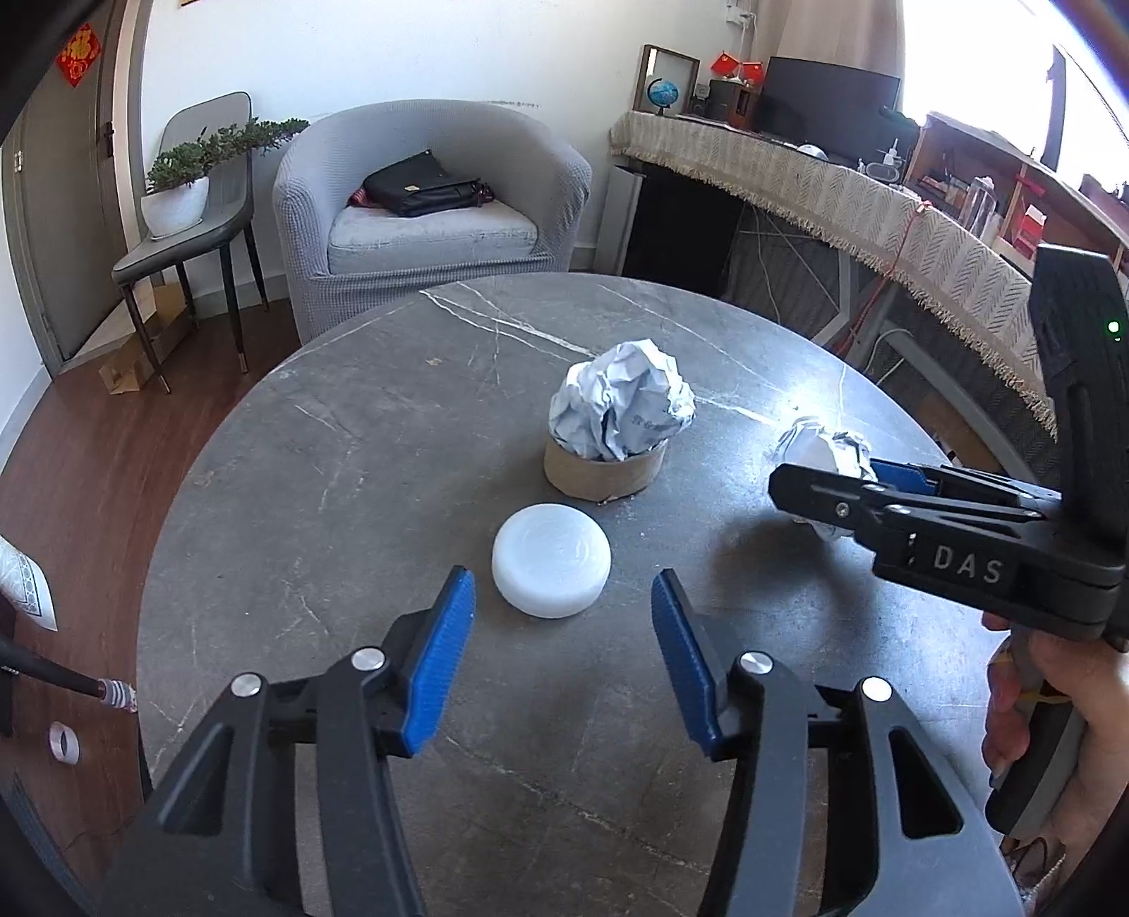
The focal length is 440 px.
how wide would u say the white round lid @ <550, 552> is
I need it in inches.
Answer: Somewhere near 1.5 inches.
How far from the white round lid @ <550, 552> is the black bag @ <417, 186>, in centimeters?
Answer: 112.6 centimeters or so.
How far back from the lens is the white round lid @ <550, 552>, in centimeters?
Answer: 13.8 centimeters.
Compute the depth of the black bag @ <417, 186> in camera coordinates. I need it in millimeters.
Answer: Somewhere near 898 millimeters.
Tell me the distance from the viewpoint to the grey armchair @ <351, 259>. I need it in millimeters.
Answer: Close to 757 millimeters.
